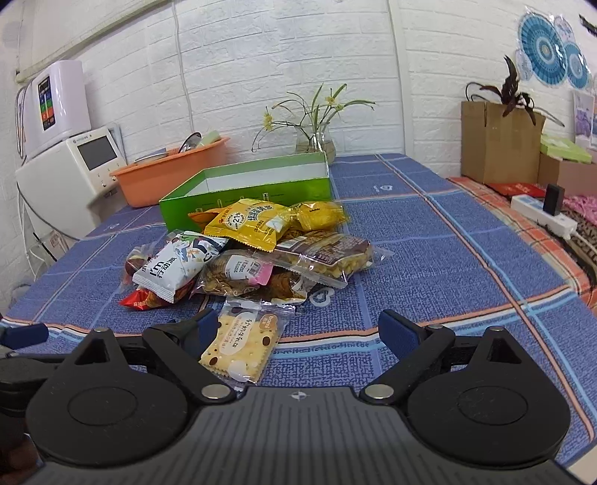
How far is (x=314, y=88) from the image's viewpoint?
72.7 centimetres

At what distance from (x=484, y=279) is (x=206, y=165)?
61.2 centimetres

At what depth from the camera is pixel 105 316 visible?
0.269m

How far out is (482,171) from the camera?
26.60 inches

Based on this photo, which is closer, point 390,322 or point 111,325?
point 390,322

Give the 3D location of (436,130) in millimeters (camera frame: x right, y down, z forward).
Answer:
(432, -358, 761)

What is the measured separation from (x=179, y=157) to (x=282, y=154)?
1.143 ft

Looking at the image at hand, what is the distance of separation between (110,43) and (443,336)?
1163mm

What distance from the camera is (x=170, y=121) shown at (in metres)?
0.774

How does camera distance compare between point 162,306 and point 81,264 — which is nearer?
point 162,306

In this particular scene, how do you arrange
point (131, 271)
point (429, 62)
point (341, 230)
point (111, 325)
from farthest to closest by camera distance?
1. point (429, 62)
2. point (341, 230)
3. point (131, 271)
4. point (111, 325)

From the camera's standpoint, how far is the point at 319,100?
2.430ft

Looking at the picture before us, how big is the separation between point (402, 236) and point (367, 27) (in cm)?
68.9

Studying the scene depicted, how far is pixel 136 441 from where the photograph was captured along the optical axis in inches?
1.38

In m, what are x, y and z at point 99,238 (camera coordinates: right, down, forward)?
(-0.458, -0.011, 0.515)

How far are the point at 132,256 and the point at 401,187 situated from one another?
0.476 metres

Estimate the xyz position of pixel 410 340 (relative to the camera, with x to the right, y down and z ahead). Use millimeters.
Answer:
(41, 37, 95)

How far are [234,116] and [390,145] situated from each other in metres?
0.487

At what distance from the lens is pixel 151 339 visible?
76mm

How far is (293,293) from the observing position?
0.244 metres

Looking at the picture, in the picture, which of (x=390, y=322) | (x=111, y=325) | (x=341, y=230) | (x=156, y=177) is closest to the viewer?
(x=390, y=322)

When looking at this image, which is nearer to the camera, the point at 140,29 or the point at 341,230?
the point at 341,230

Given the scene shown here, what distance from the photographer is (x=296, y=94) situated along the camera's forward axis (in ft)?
2.424
